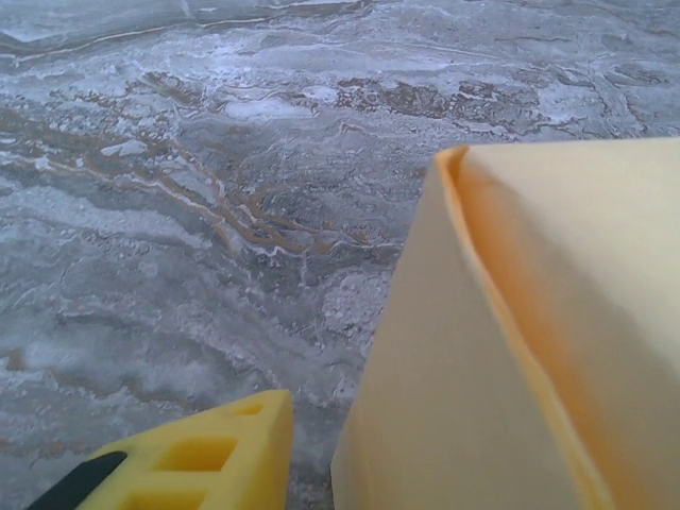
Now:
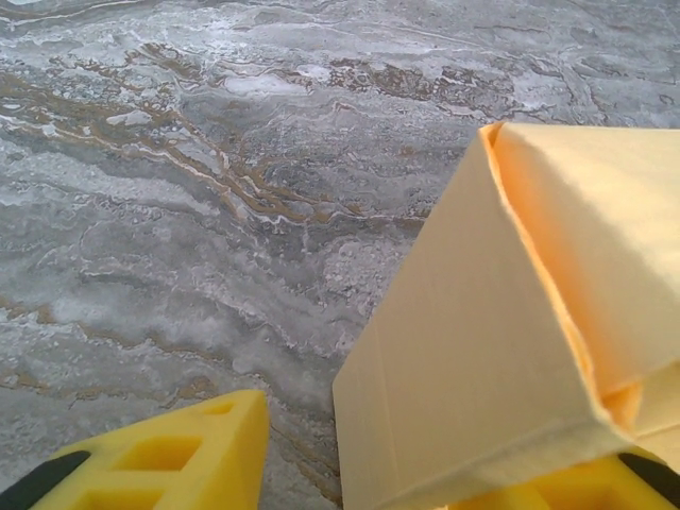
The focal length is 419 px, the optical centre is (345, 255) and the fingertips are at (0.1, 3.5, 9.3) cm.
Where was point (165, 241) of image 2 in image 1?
[151, 277]
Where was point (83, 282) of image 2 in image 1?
[60, 323]
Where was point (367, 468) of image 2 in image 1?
out of view
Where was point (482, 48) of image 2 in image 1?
[504, 60]
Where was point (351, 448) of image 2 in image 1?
out of view
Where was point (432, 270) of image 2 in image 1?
[407, 320]
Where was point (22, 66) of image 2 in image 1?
[22, 100]
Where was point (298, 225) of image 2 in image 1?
[296, 257]
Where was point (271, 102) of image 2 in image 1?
[273, 126]
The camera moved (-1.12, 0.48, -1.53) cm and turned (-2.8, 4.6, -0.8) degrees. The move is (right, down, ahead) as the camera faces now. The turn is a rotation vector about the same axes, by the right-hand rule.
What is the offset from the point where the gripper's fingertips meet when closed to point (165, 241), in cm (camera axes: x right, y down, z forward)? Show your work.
In image 1: (151, 277)
Lens distortion: small
With the camera's turn undone = (151, 277) rotated by (2.8, -4.6, 0.8) degrees = (109, 254)
Disparity in x = 109 − 165 = -56 px
Pixels from centre = 109 − 345 = -236 px
Depth = (focal length × move right − pixels from centre × move ahead) ÷ disparity = (419 × (-1.12) − (-236) × (-1.53)) ÷ (-56) = (-469.28 − 361.08) ÷ (-56) = -830.36 ÷ (-56) = 14.8 cm
Right of the camera = (x − centre x) × depth ÷ focal length = (165 − 345) × 14.8 ÷ 419 = -6.4 cm
Down from the camera = (y − centre y) × depth ÷ focal length = (241 − 255) × 14.8 ÷ 419 = -0.5 cm
Offset = (right, down, depth) − fingertips = (-6.4, -0.5, 14.8) − (0.1, 3.5, 9.3) = (-6.5, -4.0, 5.5) cm
Is that point where the fingertips would close? no
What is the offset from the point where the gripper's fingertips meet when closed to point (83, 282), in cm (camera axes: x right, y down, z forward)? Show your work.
In image 1: (60, 323)
Lens distortion: small
With the camera's turn undone = (60, 323) rotated by (2.8, -4.6, 0.8) degrees = (9, 301)
Disparity in x = 9 − 83 = -74 px
Pixels from centre = 9 − 345 = -336 px
Depth = (focal length × move right − pixels from centre × move ahead) ÷ disparity = (419 × (-1.12) − (-336) × (-1.53)) ÷ (-74) = (-469.28 − 514.08) ÷ (-74) = -983.36 ÷ (-74) = 13.3 cm
Right of the camera = (x − centre x) × depth ÷ focal length = (83 − 345) × 13.3 ÷ 419 = -8.3 cm
Down from the camera = (y − centre y) × depth ÷ focal length = (282 − 255) × 13.3 ÷ 419 = 0.9 cm
Offset = (right, down, depth) − fingertips = (-8.3, 0.9, 13.3) − (0.1, 3.5, 9.3) = (-8.4, -2.6, 4.0) cm
Is that point where the fingertips would close? no
